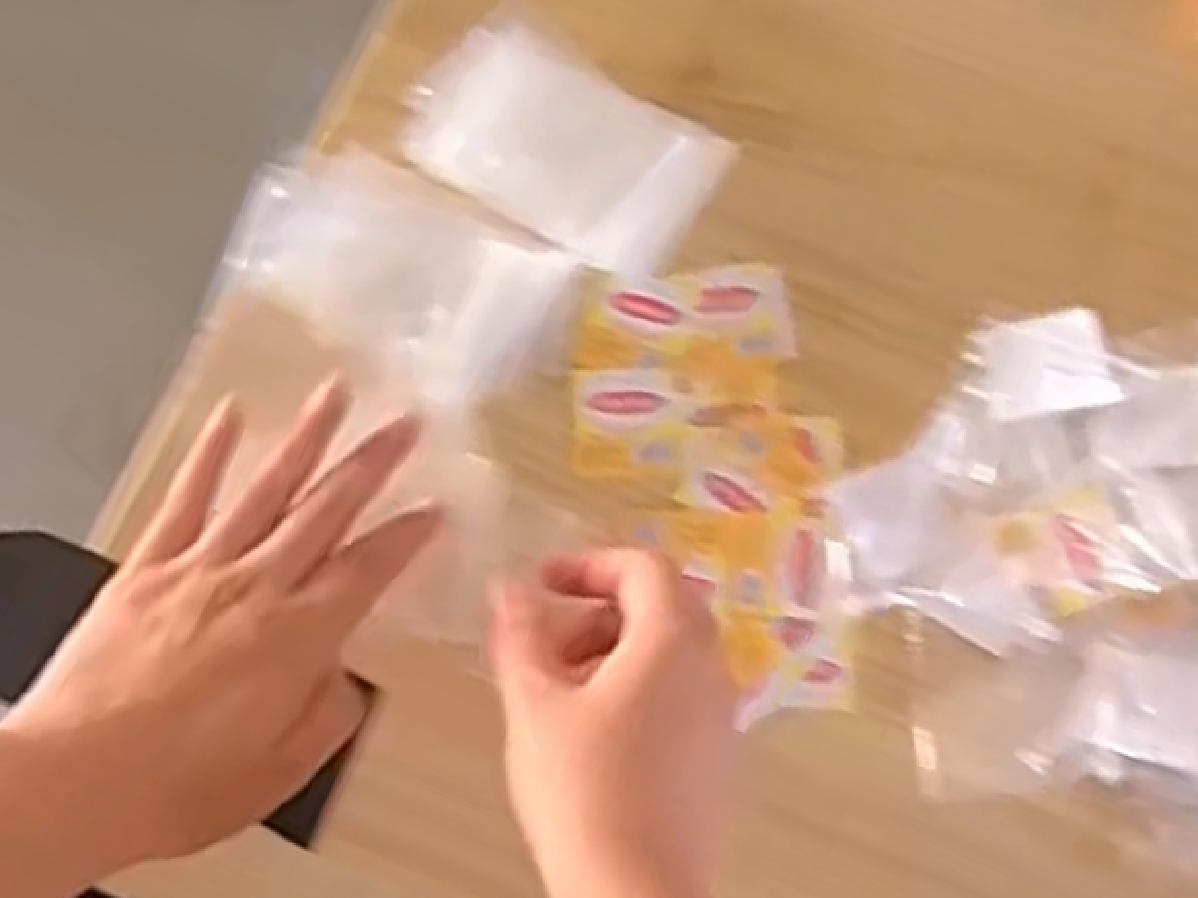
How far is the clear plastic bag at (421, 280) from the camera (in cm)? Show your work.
Edge pixels: (247, 204), (542, 346)
Physical size ≈ 12.2 cm
Size in the image = √((542 - 247)² + (346 - 204)²) = 327 px
Focal length ≈ 1520 px
Depth = focal length × physical size / size in the image = 1520 × 12.2 / 327 = 56.7 cm
